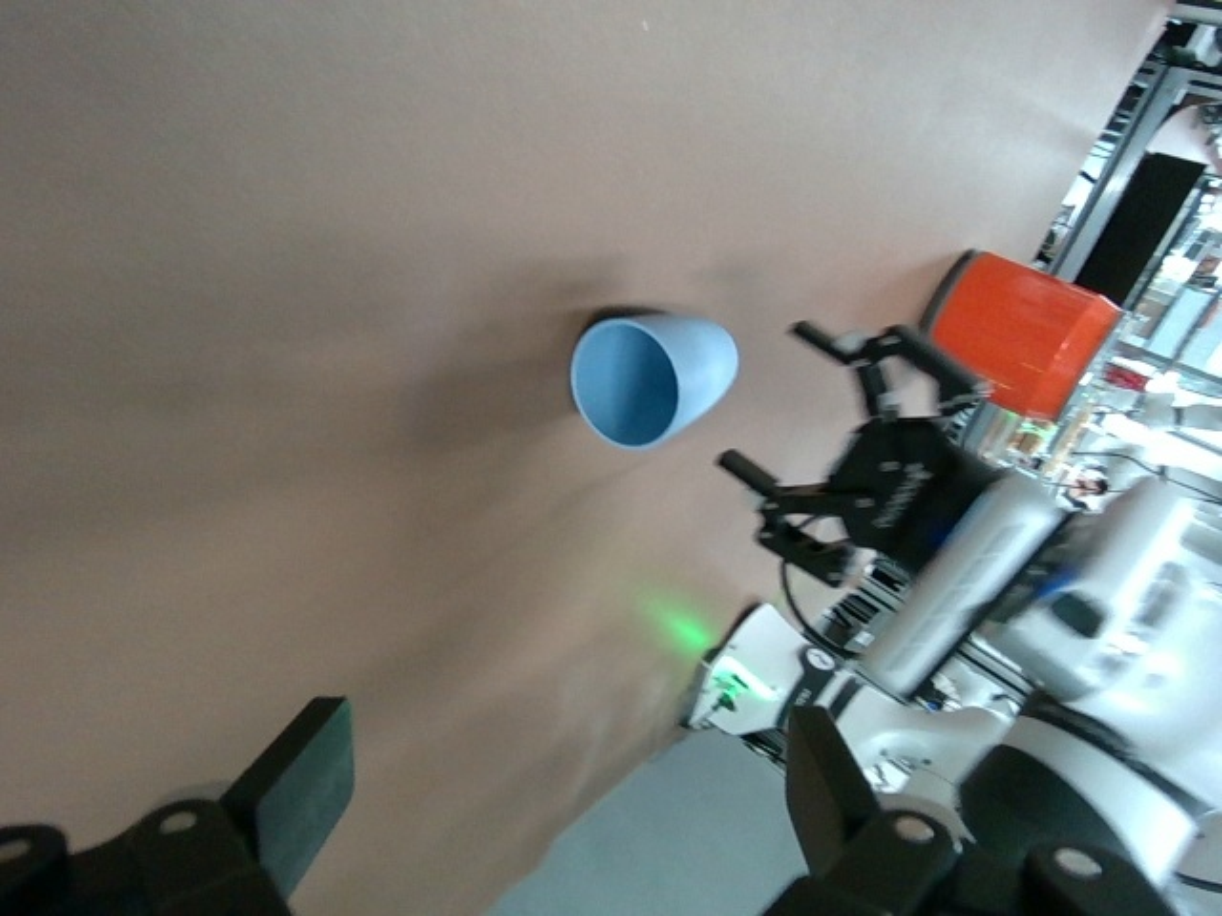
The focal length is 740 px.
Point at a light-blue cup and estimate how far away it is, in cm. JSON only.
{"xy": [646, 373], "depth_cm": 50.7}
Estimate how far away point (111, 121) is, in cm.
22.5
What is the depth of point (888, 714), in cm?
96.3
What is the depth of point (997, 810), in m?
0.40
